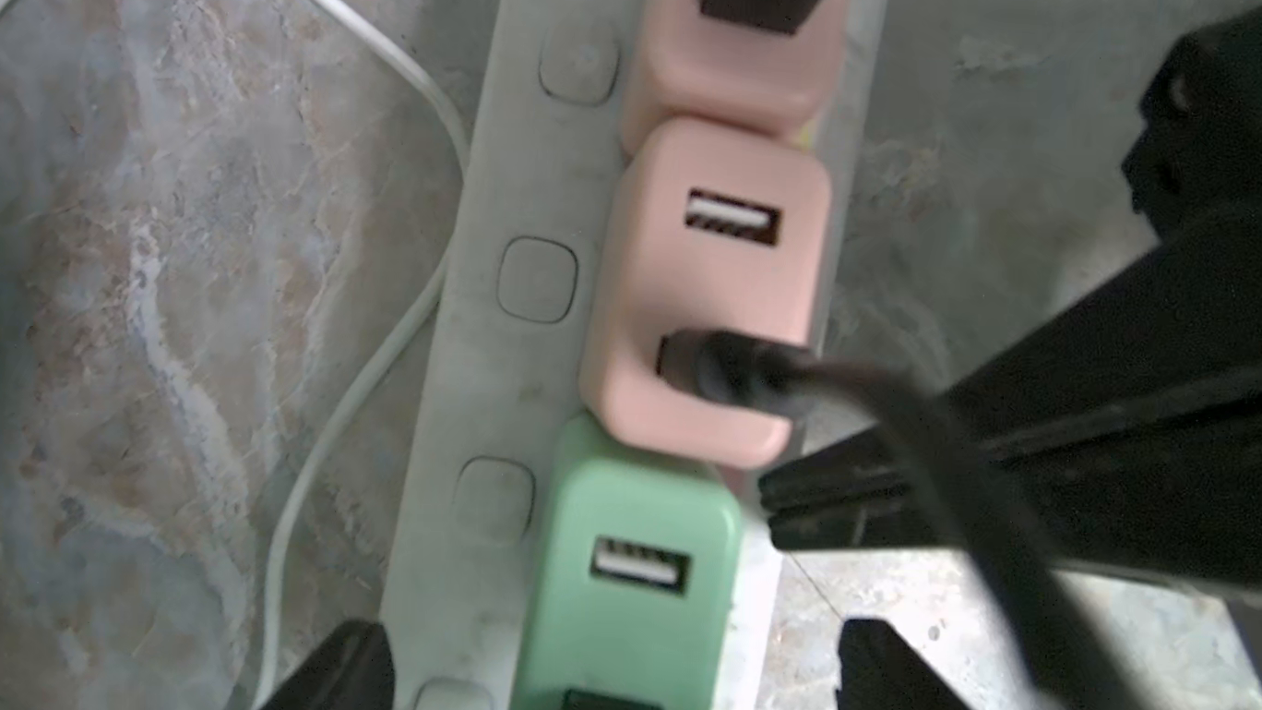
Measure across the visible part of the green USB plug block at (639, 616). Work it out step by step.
Real span ~ 2.5 cm
Opposite edges: (533, 596), (723, 632)
Apparent span = sqrt((723 - 533)**2 + (632 - 596)**2) = 193 px
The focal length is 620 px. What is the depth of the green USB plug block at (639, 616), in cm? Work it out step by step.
Depth = focal length * real span / apparent span = 620 * 2.5 / 193 = 8.0 cm
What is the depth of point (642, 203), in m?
0.08
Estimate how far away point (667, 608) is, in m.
0.08
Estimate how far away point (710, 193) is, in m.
0.08
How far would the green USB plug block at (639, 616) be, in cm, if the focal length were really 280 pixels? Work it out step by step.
Depth = focal length * real span / apparent span = 280 * 2.5 / 193 = 3.6 cm
